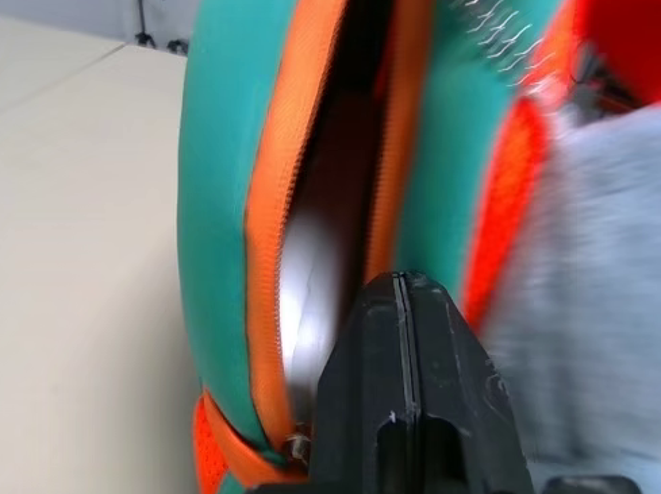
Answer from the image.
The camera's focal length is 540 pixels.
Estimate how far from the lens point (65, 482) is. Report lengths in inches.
9.5
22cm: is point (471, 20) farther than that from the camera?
no
